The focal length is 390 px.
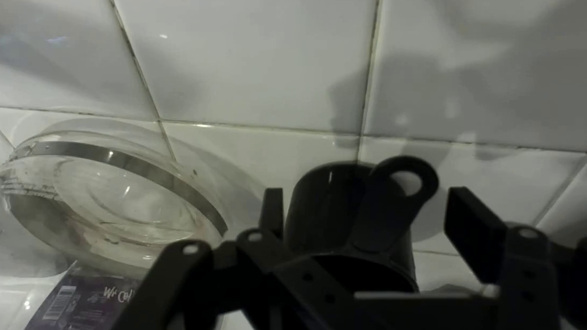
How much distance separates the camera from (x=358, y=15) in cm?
15.3

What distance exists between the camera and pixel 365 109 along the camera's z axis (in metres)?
0.19

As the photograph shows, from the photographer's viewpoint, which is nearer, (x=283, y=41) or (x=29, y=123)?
(x=283, y=41)

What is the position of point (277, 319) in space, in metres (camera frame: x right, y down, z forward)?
(-0.004, 0.040, 0.102)

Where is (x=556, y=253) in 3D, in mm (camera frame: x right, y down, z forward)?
(78, 26, 117)

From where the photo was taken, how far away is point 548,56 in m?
0.15

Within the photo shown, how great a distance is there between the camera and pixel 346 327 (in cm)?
7.6

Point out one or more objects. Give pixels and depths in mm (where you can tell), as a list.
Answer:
- desk [439,271]: 296 mm
- glass carafe [112,198]
- black measuring cup [324,212]
- bottle [78,310]: 337 mm

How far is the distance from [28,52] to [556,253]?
24.0 centimetres

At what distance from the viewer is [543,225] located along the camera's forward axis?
232 millimetres

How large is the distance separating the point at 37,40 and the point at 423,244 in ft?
0.84

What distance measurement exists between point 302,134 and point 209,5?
0.08 metres

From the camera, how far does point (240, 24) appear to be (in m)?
0.17

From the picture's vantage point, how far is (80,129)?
23.6 cm

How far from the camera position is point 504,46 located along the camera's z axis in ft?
0.50

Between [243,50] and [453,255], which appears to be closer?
[243,50]

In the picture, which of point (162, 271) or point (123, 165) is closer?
point (162, 271)

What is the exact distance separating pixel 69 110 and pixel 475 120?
0.22m
